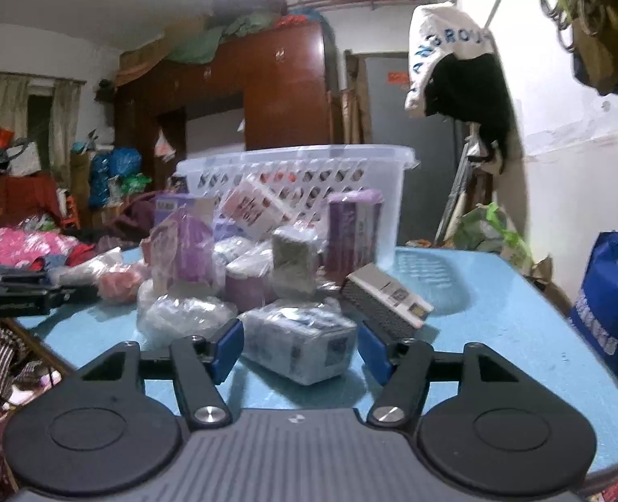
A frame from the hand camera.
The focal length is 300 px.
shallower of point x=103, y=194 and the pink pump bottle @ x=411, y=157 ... pink pump bottle not found
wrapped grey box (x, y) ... x=301, y=343
